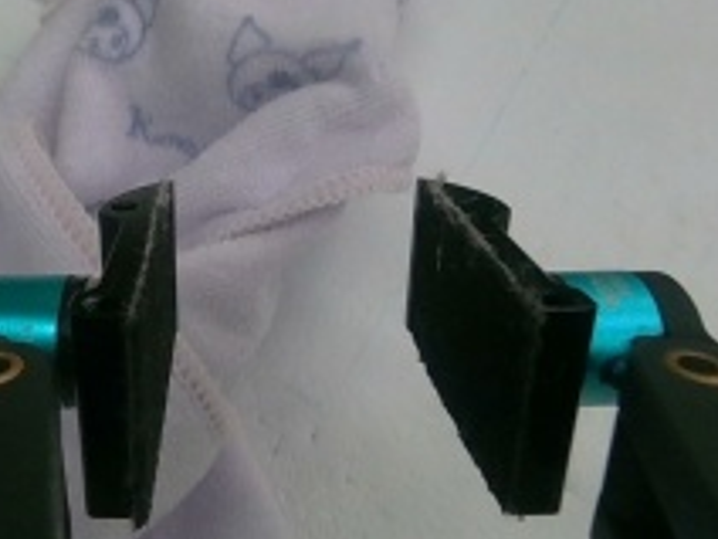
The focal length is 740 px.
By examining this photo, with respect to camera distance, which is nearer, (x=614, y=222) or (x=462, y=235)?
(x=462, y=235)

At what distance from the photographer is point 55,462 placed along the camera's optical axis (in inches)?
2.18

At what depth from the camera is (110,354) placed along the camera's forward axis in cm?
7.0

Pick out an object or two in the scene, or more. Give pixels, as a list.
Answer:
- cloth [248, 66]

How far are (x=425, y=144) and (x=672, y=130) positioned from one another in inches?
3.32

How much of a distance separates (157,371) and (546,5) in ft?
0.837

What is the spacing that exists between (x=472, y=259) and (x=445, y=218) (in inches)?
0.40

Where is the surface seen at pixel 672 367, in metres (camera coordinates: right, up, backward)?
(0.028, -0.009, -0.074)

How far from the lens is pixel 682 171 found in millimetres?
254

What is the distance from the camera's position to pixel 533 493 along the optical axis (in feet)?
0.273

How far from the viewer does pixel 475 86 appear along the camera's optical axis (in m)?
0.261

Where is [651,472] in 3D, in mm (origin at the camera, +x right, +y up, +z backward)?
(24, -17, -69)

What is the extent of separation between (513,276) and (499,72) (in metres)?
0.200

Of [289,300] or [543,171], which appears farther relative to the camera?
[543,171]

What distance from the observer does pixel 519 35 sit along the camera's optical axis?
280mm

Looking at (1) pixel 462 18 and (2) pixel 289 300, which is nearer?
(2) pixel 289 300

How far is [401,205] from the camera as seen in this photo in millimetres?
228

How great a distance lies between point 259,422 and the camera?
0.603 ft
